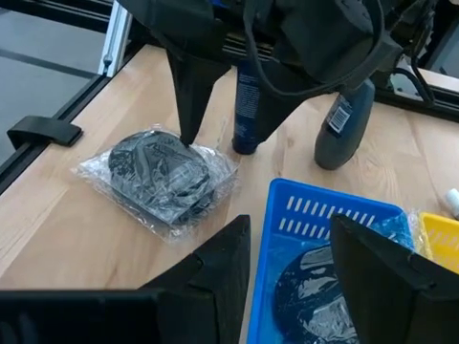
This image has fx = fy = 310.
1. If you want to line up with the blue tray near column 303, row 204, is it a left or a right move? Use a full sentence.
With the gripper as reference, the blue tray near column 303, row 204 sits to the right.
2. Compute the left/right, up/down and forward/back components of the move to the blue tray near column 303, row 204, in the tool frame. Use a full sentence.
Shift 1.0 inches to the right, 2.3 inches down and 5.3 inches forward.
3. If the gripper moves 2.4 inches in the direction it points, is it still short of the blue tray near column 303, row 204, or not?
Yes.
